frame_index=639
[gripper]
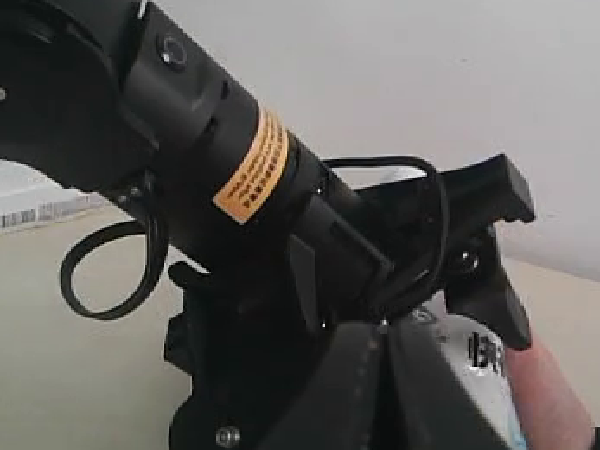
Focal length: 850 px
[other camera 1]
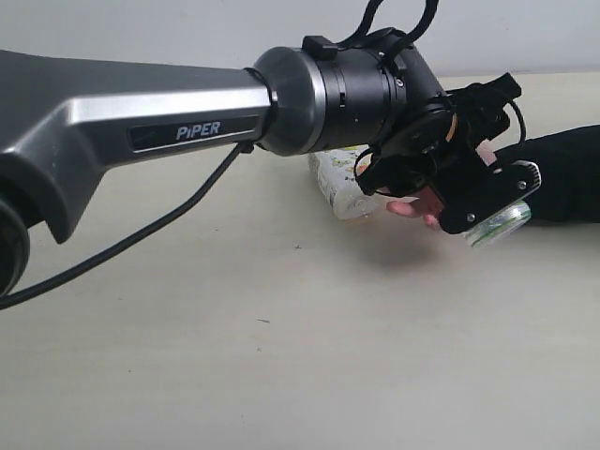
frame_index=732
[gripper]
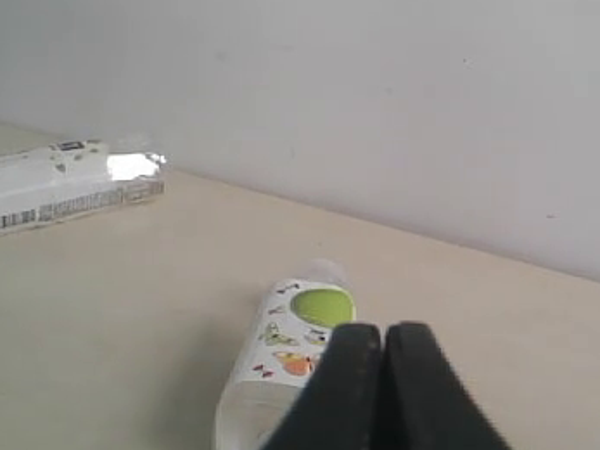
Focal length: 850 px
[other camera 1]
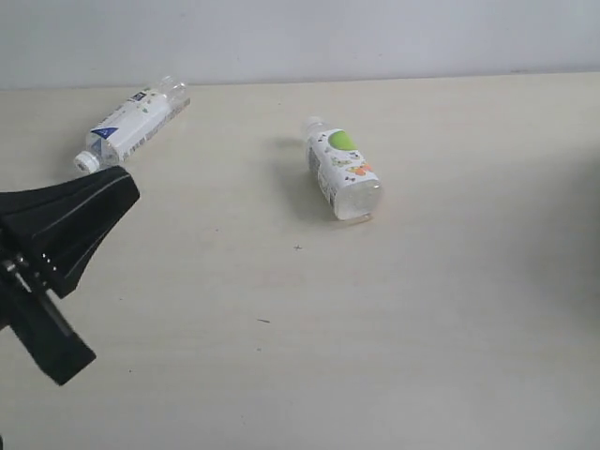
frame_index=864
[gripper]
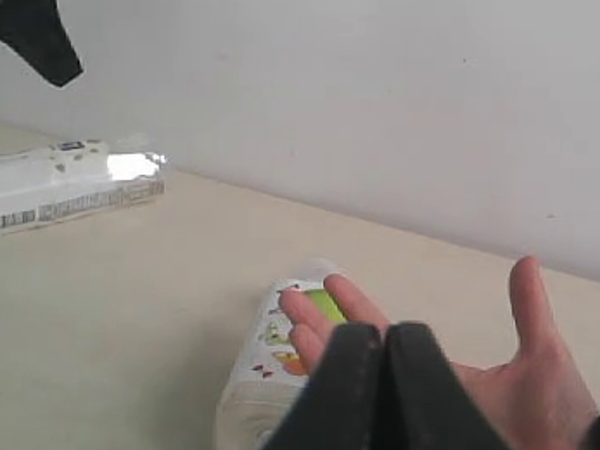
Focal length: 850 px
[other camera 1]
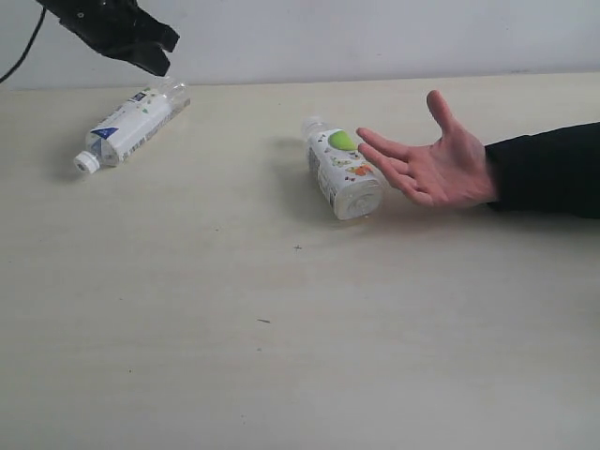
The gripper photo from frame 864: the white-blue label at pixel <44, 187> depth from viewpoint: 71.5 centimetres
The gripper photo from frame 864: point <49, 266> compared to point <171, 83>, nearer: point <49, 266>
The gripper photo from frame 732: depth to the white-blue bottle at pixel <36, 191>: 71.3 centimetres
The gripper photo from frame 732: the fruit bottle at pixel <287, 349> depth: 48.6 centimetres
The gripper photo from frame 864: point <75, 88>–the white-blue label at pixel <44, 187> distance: 20.2 centimetres
